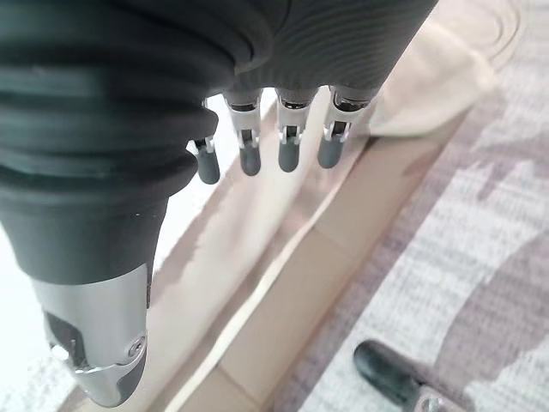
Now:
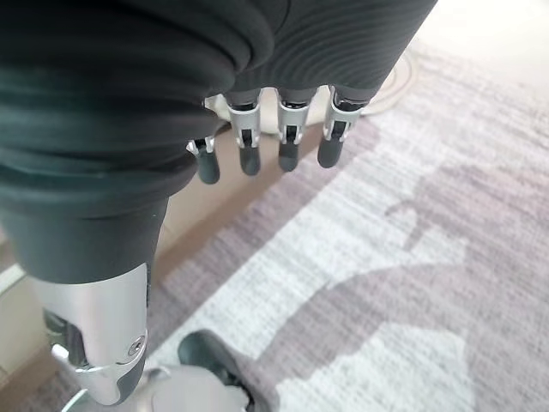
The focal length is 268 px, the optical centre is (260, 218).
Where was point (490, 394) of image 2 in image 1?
out of view
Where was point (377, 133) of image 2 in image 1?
[502, 96]
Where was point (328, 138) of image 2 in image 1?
on the gripper
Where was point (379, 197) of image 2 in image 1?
[527, 169]
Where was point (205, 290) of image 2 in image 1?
[359, 301]
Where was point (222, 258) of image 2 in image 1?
[367, 267]
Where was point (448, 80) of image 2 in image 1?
out of view
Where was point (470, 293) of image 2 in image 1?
out of view
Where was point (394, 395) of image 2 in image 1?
out of view
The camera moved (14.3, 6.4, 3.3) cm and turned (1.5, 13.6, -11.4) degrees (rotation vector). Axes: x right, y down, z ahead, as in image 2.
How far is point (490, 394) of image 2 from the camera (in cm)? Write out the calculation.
Match in image 1: out of view, so can't triangulate
Depth by eye ≈ 49.0 cm
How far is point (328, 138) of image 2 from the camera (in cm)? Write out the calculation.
Match in image 1: it moves with the camera, so can't triangulate
Depth by eye ≈ 16.1 cm
